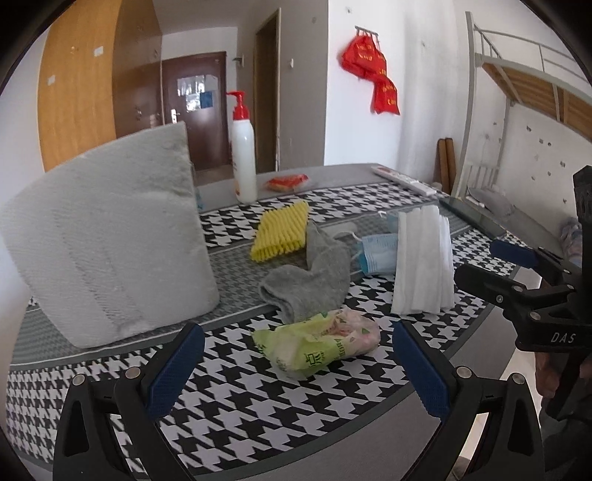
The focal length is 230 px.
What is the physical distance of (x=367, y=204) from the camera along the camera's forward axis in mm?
389

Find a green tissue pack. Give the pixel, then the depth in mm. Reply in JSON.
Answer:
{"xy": [318, 342], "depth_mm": 136}

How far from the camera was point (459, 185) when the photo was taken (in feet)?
3.750

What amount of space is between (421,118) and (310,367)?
2.129m

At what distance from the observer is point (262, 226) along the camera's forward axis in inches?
11.27

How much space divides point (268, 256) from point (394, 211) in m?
0.252

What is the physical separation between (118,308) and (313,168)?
1.789ft

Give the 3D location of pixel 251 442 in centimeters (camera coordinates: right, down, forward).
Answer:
(-3.0, 11.8, 10.8)

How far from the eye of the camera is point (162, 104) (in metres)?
2.396

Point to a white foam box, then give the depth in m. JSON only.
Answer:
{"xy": [107, 248], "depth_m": 0.114}

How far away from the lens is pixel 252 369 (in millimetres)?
153

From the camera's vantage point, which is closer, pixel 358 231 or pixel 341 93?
pixel 358 231

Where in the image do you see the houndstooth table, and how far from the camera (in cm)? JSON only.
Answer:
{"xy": [237, 403], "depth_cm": 13.0}

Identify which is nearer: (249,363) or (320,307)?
(249,363)

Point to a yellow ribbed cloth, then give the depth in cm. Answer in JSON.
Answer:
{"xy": [281, 231], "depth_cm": 26.2}

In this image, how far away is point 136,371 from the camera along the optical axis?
0.062m

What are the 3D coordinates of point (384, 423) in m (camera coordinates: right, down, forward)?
(0.059, 0.113, 0.116)

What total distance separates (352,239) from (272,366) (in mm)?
195

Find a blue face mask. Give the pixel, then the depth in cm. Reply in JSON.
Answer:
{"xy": [379, 253], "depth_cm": 23.3}

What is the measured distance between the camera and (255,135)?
8.047ft

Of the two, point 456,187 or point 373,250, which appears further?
point 456,187

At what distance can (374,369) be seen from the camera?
0.152 metres

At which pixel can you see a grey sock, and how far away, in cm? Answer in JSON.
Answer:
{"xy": [315, 278], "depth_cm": 21.3}
